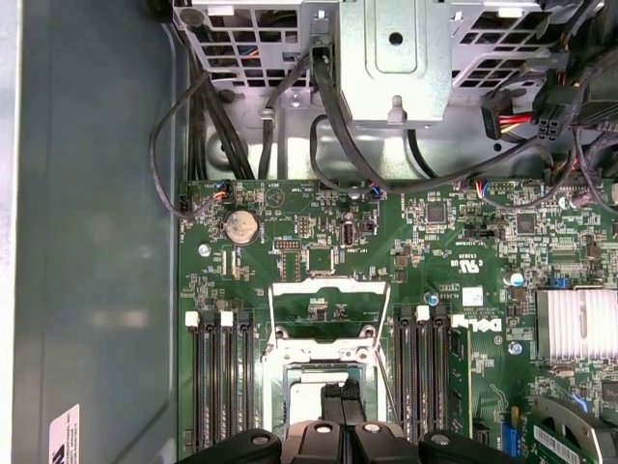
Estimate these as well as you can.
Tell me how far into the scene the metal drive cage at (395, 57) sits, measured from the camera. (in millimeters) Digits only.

163

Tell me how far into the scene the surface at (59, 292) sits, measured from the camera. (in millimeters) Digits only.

125

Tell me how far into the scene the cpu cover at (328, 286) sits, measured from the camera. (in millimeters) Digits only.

237

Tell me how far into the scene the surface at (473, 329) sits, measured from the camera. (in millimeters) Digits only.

240

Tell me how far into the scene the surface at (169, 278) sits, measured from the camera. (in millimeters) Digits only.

231

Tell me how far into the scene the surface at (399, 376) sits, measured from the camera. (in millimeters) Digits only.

236

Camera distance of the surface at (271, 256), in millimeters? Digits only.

240

